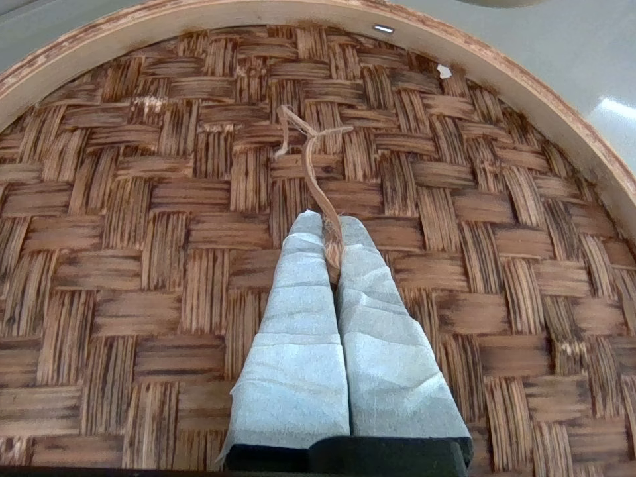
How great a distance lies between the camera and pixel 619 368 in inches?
5.59

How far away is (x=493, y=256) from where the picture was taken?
0.516 feet

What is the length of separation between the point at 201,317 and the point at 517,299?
0.107 m

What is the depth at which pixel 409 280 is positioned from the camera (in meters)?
0.149

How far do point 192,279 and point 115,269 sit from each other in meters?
0.025

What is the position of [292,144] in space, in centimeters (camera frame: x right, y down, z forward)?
(-1.0, -3.7, 16.7)

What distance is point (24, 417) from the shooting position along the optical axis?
0.367 ft

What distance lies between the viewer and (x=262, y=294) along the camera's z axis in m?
0.137

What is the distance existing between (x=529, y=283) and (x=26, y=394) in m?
0.164

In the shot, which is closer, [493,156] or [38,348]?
[38,348]

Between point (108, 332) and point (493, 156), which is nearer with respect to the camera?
point (108, 332)

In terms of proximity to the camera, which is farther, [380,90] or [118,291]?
[380,90]

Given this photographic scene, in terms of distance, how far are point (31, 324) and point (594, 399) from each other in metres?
0.174

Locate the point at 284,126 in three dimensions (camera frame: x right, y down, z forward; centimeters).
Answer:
(-1.4, -4.4, 17.0)

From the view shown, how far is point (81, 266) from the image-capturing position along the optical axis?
0.436ft

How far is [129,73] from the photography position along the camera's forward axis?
0.572 feet

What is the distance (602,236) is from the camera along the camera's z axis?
6.43 inches

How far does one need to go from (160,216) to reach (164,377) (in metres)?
0.055

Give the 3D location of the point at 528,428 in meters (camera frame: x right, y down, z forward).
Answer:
(0.062, 0.057, 0.130)

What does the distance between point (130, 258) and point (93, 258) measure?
1.2 cm

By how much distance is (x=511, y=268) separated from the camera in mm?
156
